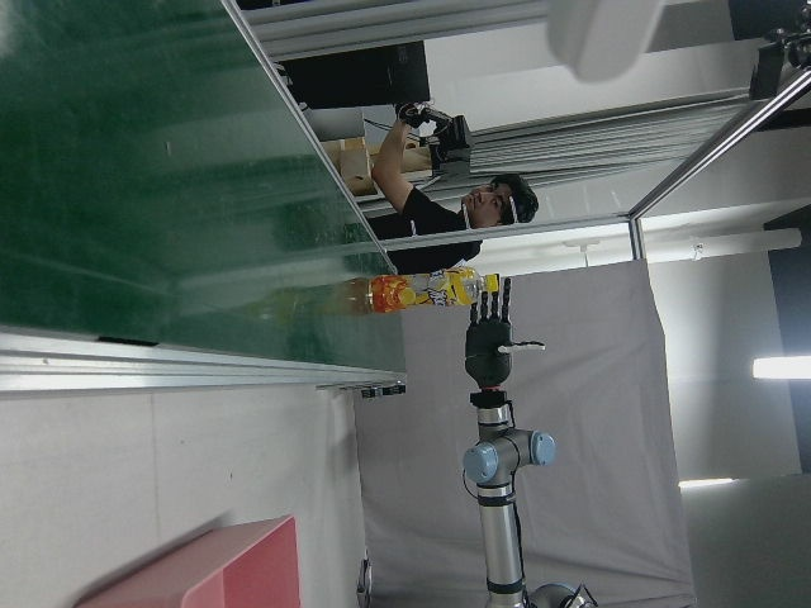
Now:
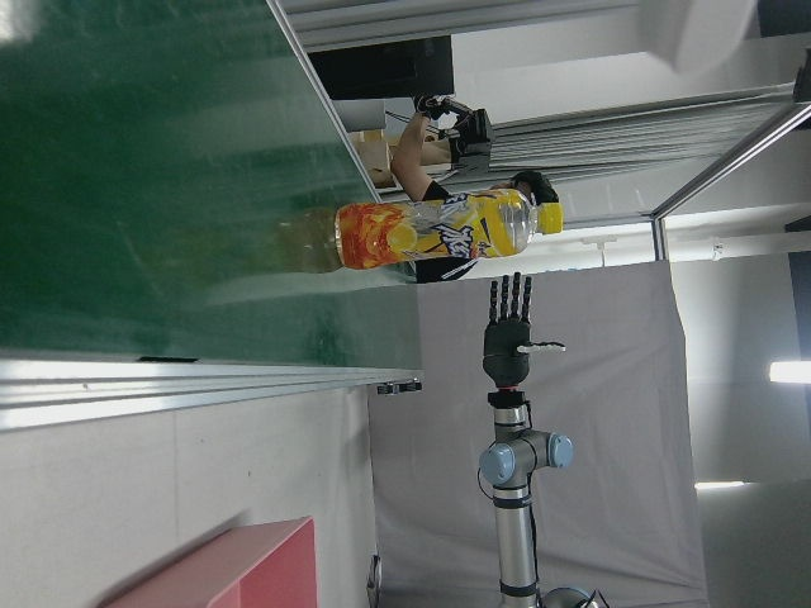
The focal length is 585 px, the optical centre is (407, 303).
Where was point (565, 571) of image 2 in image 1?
[553, 570]
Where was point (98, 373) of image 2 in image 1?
[58, 349]
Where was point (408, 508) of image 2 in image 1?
[397, 512]
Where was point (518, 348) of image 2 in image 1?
[499, 349]
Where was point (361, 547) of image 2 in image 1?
[350, 551]
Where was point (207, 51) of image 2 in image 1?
[164, 58]
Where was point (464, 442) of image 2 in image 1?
[450, 444]
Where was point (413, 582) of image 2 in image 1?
[403, 585]
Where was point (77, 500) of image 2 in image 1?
[56, 498]
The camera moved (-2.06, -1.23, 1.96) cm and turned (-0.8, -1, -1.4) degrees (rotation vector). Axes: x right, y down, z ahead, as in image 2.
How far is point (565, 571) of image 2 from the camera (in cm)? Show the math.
Same point in image 1: (553, 570)
Lens distortion: small
Corrected for the turn = (553, 570) rotated by (0.8, 1, 1.4) degrees = (556, 565)
Shift in x = 556 - 565 = -9 px, too small to triangulate
Depth: about 166.9 cm
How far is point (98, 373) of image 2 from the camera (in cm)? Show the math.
Same point in image 1: (58, 349)
Lens distortion: small
Corrected for the turn = (58, 349) rotated by (0.8, 1, 1.4) degrees = (71, 332)
Shift in y = 332 - 373 = -41 px
Pixels from centre = 332 - 303 = 29 px
Depth = (focal length * move down - pixels from centre * move ahead) / shift = (585 * (-1.23) - 29 * 1.96) / (-41) = (-719.55 - 56.84) / (-41) = -776.39 / (-41) = 18.9 cm
